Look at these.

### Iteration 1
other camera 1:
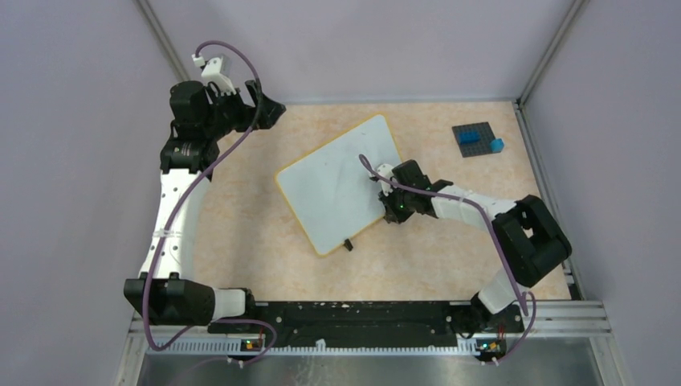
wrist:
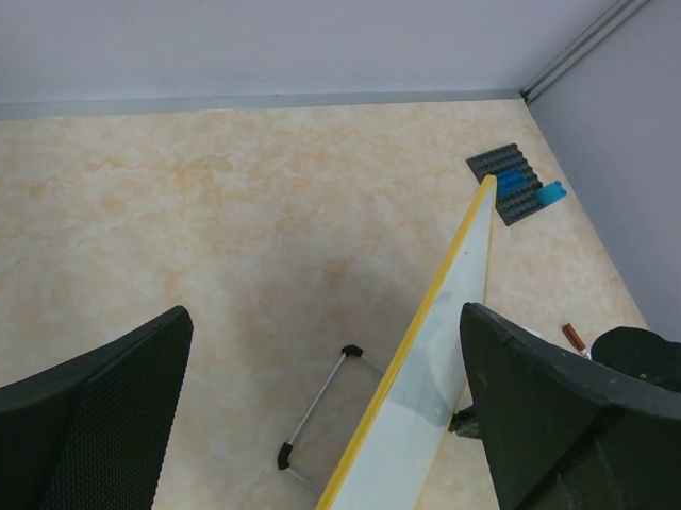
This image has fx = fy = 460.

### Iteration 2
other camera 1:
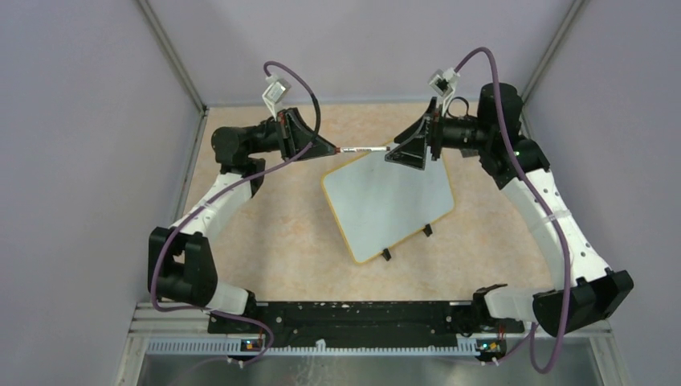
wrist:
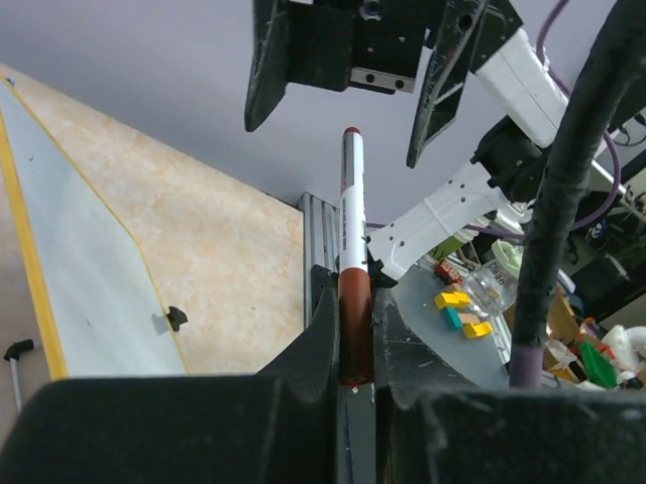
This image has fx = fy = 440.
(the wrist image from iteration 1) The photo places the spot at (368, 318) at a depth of 23 inches.
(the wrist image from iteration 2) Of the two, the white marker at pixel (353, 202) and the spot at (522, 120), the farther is the spot at (522, 120).
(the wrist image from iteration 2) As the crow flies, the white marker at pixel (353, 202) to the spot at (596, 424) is 6 inches.
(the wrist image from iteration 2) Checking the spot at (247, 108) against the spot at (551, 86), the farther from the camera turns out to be the spot at (551, 86).
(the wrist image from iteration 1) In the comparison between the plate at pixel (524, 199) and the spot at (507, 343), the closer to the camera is the spot at (507, 343).
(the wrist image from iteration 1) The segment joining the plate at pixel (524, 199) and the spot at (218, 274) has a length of 21 inches.
